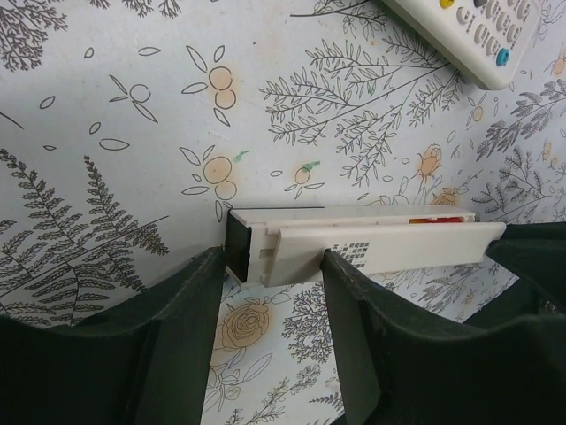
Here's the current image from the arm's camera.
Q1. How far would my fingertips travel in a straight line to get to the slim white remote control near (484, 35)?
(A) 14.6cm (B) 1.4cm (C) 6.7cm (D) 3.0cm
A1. (A) 14.6cm

